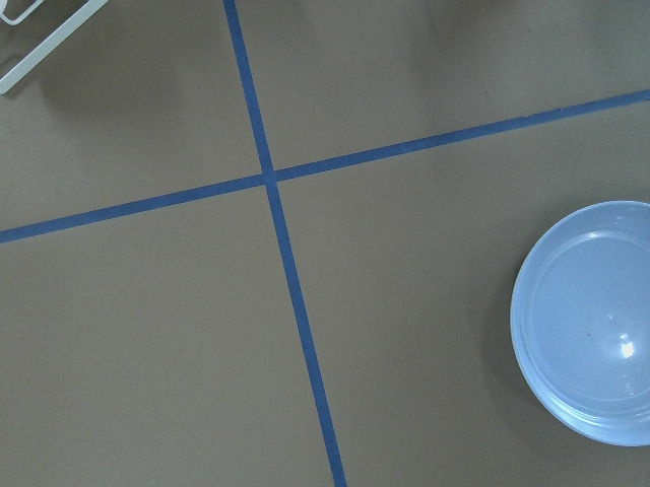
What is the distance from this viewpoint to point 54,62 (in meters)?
0.397

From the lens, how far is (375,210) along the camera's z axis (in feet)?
1.326

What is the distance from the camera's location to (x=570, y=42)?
0.425 meters

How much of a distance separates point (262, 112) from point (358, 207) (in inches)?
4.55

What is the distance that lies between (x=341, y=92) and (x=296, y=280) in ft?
0.548

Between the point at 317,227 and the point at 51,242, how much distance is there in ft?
0.718

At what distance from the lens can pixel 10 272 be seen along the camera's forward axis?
38.3 centimetres

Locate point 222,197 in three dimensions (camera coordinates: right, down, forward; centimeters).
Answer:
(-8.6, -4.1, 39.8)

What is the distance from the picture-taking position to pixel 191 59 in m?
0.404

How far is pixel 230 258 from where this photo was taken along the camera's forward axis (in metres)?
0.394

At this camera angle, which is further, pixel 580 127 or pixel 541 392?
pixel 580 127

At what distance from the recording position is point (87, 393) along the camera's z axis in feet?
1.248

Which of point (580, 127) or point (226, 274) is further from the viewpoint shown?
point (580, 127)

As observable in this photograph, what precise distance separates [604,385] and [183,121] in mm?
421

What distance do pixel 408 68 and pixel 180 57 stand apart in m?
0.198

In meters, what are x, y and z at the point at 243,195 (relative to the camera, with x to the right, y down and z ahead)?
(-0.069, -0.043, 0.399)

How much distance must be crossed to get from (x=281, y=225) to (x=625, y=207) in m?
0.287

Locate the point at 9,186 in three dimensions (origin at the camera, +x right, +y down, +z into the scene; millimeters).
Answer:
(-260, -50, 388)

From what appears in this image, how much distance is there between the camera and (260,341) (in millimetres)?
391

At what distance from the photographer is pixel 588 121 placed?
42.2cm
